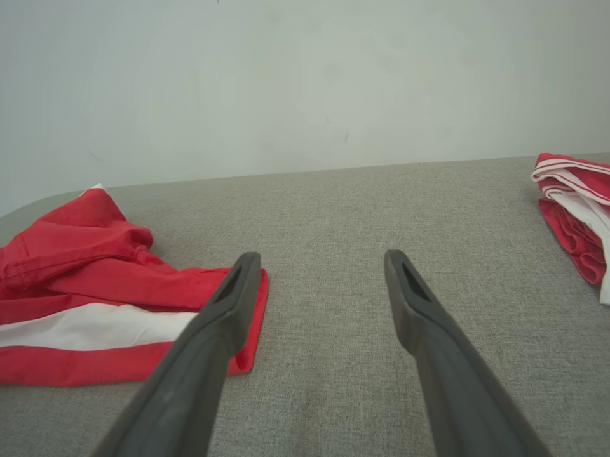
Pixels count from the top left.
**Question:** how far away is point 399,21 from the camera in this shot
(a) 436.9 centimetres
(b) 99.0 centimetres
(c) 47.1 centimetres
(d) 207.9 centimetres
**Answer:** (c)

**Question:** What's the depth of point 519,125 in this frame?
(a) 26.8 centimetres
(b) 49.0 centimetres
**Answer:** (b)

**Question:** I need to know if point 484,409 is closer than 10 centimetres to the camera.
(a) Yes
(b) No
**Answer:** (a)

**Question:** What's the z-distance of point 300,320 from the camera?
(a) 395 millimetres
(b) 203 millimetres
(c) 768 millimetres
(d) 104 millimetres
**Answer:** (b)

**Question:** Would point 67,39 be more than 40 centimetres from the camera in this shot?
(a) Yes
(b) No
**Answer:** (a)

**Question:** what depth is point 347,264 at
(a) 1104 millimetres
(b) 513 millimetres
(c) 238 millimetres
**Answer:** (c)

